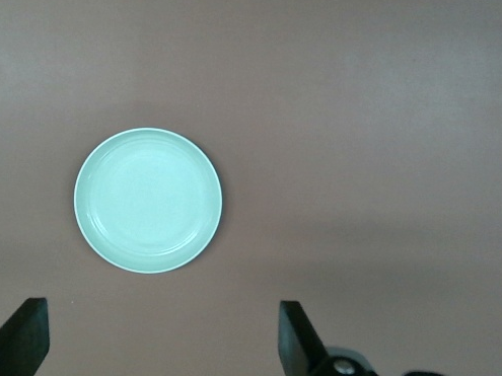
Input: For alignment with the blue plate seen at (146, 195), what lateral step should the arm take?
1. right: 5.1 centimeters
2. left: 5.1 centimeters
Output: 2
